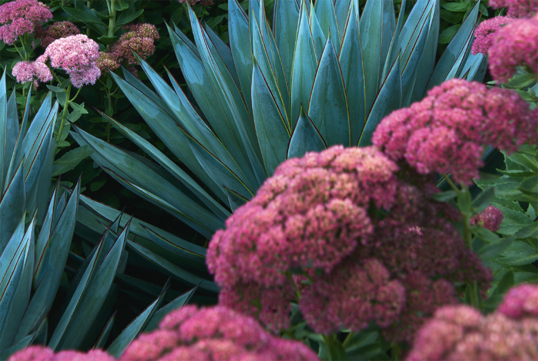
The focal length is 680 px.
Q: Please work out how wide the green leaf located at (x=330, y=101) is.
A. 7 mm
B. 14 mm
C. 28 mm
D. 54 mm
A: D. 54 mm
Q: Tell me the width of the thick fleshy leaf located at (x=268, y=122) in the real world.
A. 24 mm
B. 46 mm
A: B. 46 mm
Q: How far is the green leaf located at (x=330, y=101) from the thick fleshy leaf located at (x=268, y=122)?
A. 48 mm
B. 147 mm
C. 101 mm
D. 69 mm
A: C. 101 mm
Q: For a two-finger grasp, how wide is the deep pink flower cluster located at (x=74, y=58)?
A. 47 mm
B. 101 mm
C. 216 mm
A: B. 101 mm
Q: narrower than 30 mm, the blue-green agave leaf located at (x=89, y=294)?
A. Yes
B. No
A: B. No
